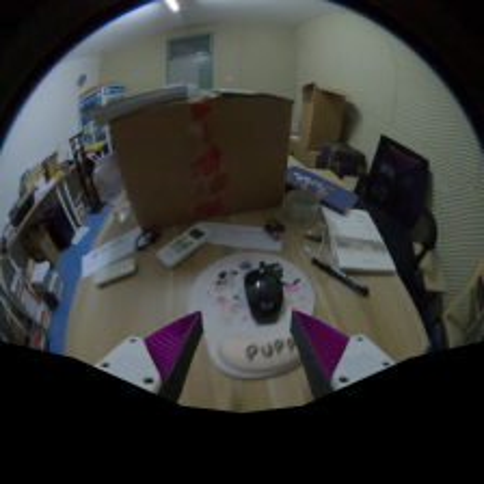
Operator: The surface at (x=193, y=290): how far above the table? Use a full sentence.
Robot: The surface at (x=193, y=290) is 0.0 cm above the table.
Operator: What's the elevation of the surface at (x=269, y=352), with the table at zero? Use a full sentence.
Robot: The surface at (x=269, y=352) is 2.1 cm above the table.
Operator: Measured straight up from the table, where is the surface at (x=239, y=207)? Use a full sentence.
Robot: The surface at (x=239, y=207) is 2.3 cm above the table.
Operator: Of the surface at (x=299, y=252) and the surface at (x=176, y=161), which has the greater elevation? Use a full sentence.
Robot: The one that's higher is the surface at (x=176, y=161).
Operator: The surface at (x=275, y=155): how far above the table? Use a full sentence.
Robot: The surface at (x=275, y=155) is 16.1 cm above the table.
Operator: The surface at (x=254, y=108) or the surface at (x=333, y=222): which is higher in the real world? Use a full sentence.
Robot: The one that's higher is the surface at (x=254, y=108).
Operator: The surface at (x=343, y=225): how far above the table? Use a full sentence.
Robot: Measured up from the table, the surface at (x=343, y=225) is at 1.6 cm.
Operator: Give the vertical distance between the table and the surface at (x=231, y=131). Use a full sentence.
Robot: The surface at (x=231, y=131) is 23.1 cm above the table.
